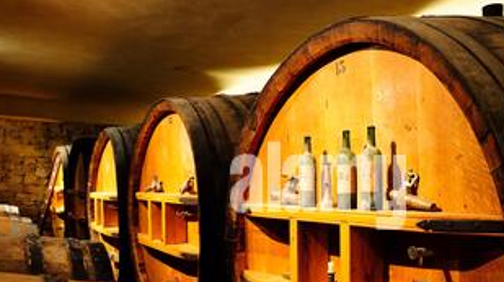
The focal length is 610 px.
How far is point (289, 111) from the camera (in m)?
2.762
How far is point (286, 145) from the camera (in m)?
2.809
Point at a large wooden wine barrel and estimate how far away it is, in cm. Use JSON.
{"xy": [185, 204], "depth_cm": 343.2}
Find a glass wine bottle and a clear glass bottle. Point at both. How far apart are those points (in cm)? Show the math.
Glass wine bottle: at (307, 175), depth ~ 260.9 cm
Clear glass bottle: at (371, 175), depth ~ 227.1 cm
Difference across the image ~ 24.5 cm
Depth difference = 260.9 - 227.1 = 33.8 cm
Straight-line distance = sqrt(difference across the image**2 + depth difference**2) = sqrt(24.5**2 + 33.8**2) = 41.7 cm
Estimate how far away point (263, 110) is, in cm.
282.2
